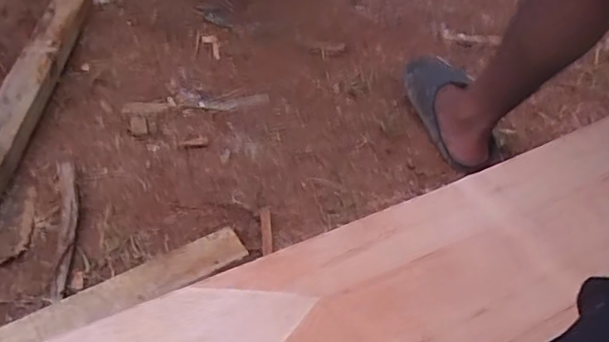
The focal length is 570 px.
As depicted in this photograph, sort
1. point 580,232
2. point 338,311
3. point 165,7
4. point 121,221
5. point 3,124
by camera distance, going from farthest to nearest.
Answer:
point 165,7 → point 3,124 → point 121,221 → point 580,232 → point 338,311

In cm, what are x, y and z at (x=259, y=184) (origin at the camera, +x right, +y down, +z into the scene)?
(-7.2, 2.2, 90.7)

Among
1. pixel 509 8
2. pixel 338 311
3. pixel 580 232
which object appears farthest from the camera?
pixel 509 8

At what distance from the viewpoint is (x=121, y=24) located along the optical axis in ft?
3.550

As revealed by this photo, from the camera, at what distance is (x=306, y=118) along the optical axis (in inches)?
39.99

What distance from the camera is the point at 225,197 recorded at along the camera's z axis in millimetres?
835

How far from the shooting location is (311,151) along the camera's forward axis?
0.937 metres

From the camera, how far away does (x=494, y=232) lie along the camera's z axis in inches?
20.71

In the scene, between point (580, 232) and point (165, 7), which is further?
point (165, 7)

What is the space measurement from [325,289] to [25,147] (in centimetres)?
60.1

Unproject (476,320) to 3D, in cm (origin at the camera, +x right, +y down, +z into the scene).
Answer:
(13.9, 12.0, 45.8)

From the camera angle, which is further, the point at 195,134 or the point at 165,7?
the point at 165,7

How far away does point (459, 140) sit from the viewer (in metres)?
0.855

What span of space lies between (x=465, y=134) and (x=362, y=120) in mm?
213

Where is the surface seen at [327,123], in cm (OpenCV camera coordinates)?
(4.0, -8.4, 100.4)

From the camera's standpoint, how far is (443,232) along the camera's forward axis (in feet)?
1.717

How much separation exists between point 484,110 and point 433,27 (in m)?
0.504

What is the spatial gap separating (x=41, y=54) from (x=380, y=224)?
0.694m

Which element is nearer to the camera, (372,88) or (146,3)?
(372,88)

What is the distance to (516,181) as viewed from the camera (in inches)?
22.70

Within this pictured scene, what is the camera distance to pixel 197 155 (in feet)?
2.798

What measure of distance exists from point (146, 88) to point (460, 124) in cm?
54.8
